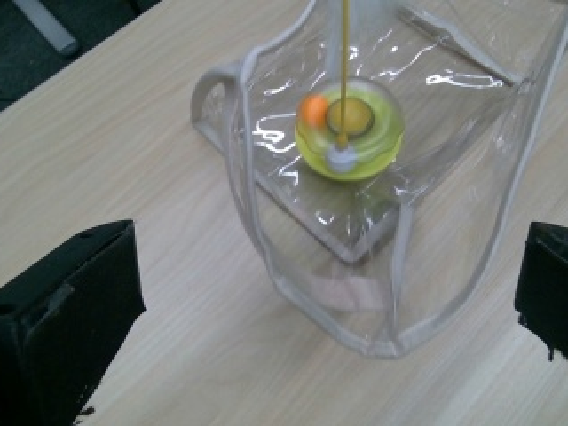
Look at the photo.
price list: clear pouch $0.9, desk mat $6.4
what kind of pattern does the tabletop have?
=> light wood grain
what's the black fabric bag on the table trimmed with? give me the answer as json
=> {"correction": "the bag is clear plastic, not black fabric", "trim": "light grey edging"}
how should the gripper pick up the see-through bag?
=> pinch it gently by its grey edging, since the clear plastic is floppy and could slip or fold.
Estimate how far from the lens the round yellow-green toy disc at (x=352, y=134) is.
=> about 297 millimeters
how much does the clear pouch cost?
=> the clear pouch costs $0.9.
